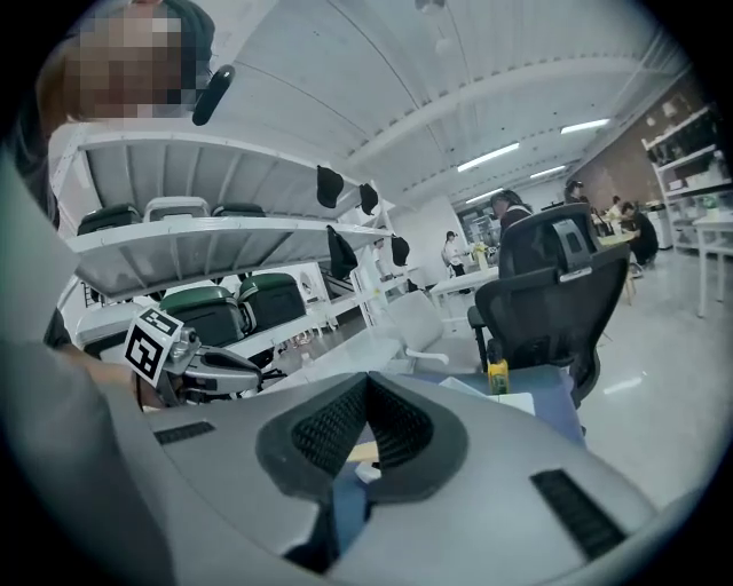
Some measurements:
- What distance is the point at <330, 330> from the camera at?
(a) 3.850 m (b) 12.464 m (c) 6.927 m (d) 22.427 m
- a
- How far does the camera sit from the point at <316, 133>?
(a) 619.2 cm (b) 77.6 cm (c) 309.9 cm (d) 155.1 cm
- d
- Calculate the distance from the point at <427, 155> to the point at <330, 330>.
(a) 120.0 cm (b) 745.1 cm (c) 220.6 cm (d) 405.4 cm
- d
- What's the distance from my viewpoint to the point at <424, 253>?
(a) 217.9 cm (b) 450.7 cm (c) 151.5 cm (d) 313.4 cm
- b
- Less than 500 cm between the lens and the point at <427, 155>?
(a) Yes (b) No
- a
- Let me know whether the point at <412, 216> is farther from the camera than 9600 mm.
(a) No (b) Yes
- a
